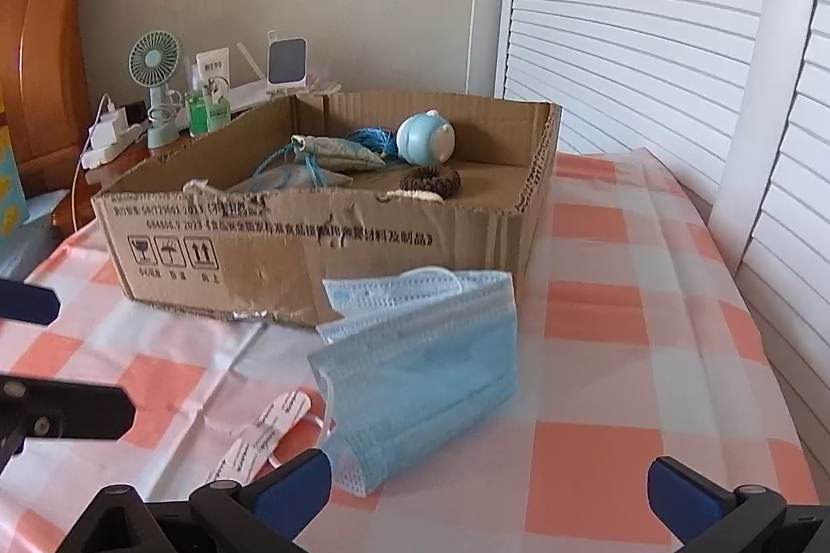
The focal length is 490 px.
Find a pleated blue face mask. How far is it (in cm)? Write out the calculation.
Location: (417, 358)
Endpoints: (404, 273), (427, 456)
Apparent span = sqrt((427 - 404)**2 + (456 - 273)**2) = 184 px
Real span ~ 7.6 cm
Distance from the camera = focal length * real span / apparent span = 490 * 7.6 / 184 = 20.2 cm
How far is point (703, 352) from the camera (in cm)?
24.7
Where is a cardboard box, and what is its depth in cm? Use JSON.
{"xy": [244, 254], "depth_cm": 21.9}
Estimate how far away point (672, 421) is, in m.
0.210
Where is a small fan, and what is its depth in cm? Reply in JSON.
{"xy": [156, 54], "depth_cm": 58.2}
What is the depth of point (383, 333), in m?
0.180
